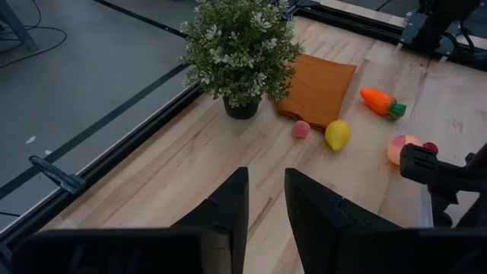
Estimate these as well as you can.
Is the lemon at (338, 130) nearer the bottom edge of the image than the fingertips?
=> No
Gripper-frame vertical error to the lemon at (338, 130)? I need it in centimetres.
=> down: 7.5
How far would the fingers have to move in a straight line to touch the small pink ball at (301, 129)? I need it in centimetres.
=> 35.4
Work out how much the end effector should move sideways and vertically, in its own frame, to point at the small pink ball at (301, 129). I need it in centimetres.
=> right: 9.1 and down: 8.0
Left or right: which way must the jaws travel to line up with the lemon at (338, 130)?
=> right
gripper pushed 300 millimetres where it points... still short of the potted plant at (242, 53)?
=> No
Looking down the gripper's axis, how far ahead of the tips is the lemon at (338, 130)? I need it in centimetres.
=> 30.7
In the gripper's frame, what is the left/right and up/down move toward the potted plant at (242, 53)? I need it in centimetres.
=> left: 1.5 and up: 5.1
